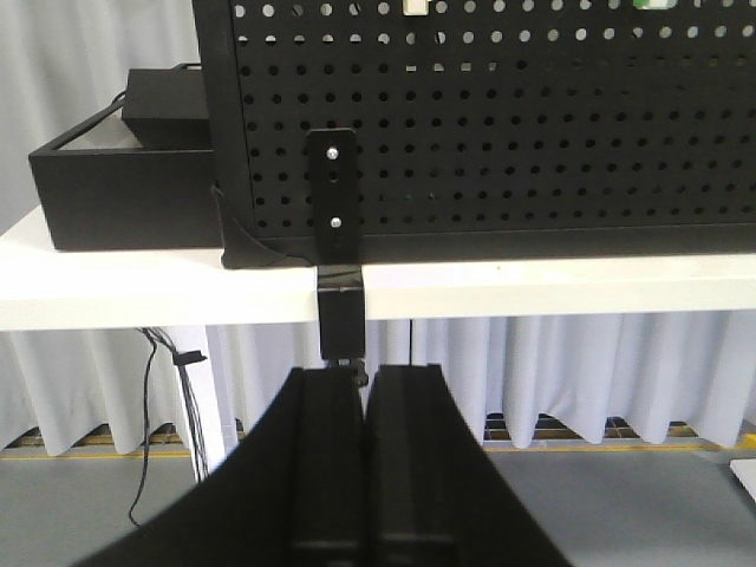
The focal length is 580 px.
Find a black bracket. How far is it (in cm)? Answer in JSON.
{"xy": [332, 148], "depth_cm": 35.5}
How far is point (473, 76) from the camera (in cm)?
33.9
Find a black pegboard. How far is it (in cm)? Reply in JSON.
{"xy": [523, 115], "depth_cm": 35.1}
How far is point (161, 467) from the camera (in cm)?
134.8
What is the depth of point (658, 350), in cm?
127.8
